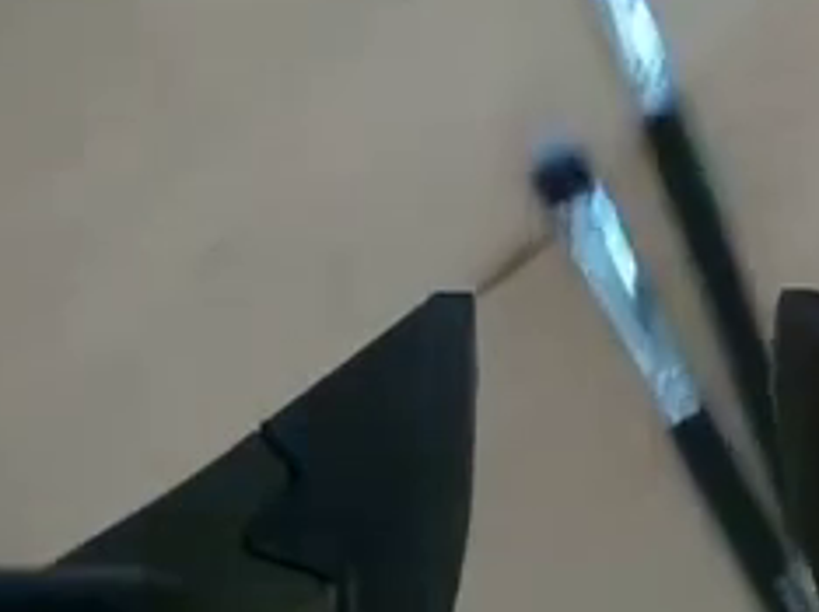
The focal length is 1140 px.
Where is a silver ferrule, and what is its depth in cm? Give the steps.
Location: (589, 218)
Edges: (577, 196), (681, 421)
Size in the image = sqrt((681 - 577)^2 + (421 - 196)^2) = 248 px
Real size: about 4.2 cm
Distance = focal length * real size / size in the image = 1140 * 4.2 / 248 = 19.3 cm
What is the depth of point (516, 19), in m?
0.196
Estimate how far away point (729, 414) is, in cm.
19.4
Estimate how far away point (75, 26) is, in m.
0.196
